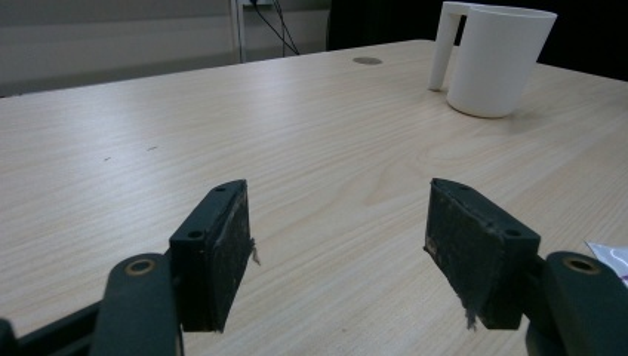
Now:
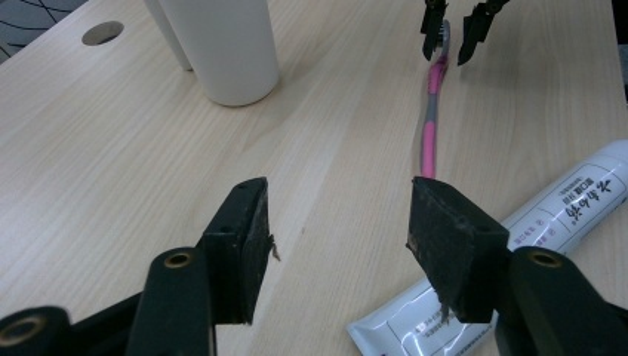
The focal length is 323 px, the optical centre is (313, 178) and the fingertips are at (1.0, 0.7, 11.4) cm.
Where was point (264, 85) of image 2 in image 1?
[501, 109]
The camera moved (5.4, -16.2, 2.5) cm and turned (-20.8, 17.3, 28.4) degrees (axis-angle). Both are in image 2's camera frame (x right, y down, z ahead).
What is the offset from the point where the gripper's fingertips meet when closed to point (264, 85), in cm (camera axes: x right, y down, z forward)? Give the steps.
In image 1: (501, 109)
Lens distortion: small
With the camera's turn undone = (501, 109) rotated by (20.8, -17.3, -28.4) degrees = (326, -81)
Parallax in y = -81 - 85 = -166 px
Pixels from centre = -81 - 178 = -259 px
Depth = (focal length * move down - pixels from centre * move ahead) / parallax = (323 * (-16.2) - (-259) * 2.5) / (-166) = (-5232.6 - (-647.5)) / (-166) = -4585.1 / (-166) = 27.6 cm
Right of the camera = (x - centre x) * depth / focal length = (264 - 313) * 27.6 / 323 = -4.2 cm
Down from the camera = (y - centre y) * depth / focal length = (85 - 178) * 27.6 / 323 = -7.9 cm
Offset = (right, down, depth) - fingertips = (-4.2, -7.9, 27.6) - (1.0, 0.7, 11.4) = (-5.2, -8.6, 16.2) cm
Between the fingers? no
